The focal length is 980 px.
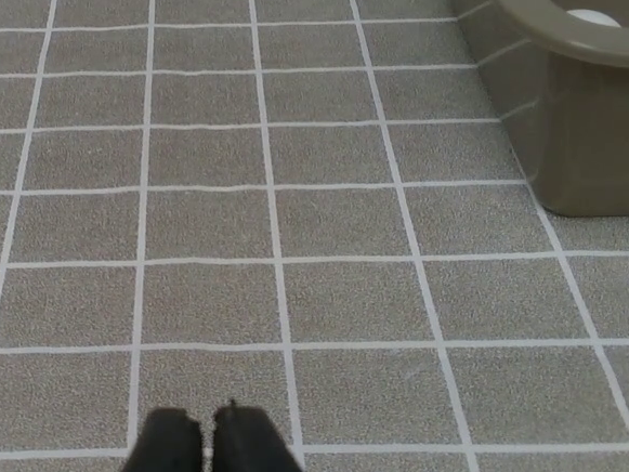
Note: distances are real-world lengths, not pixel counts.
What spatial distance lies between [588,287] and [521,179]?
5.8cm

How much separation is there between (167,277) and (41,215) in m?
0.056

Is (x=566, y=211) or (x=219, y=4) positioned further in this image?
(x=219, y=4)

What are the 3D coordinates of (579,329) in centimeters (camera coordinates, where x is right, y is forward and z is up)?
(8.2, 32.1, -2.9)

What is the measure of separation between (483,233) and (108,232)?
0.430ft

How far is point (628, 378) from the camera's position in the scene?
1.011 ft

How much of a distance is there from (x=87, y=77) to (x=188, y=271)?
0.127 m

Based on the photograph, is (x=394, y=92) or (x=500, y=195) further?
(x=394, y=92)

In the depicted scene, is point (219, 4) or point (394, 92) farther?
point (219, 4)

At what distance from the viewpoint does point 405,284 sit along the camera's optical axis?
1.084ft

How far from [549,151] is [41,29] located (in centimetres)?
23.3

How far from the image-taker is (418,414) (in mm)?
291

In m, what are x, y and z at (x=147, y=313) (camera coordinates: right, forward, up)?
(-0.054, 0.311, -0.025)

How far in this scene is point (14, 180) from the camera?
356 millimetres

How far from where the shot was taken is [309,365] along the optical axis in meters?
0.301

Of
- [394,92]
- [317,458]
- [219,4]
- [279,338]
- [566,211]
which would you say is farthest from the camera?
[219,4]

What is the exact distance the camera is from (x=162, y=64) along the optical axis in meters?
0.421

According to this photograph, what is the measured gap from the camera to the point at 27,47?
1.394 ft

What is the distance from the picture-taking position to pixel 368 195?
0.363m

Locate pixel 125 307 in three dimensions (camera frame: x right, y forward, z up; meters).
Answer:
(-0.061, 0.313, -0.024)

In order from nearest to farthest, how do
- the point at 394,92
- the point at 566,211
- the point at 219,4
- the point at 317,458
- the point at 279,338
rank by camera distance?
the point at 317,458 → the point at 279,338 → the point at 566,211 → the point at 394,92 → the point at 219,4

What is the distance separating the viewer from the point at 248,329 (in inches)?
12.20
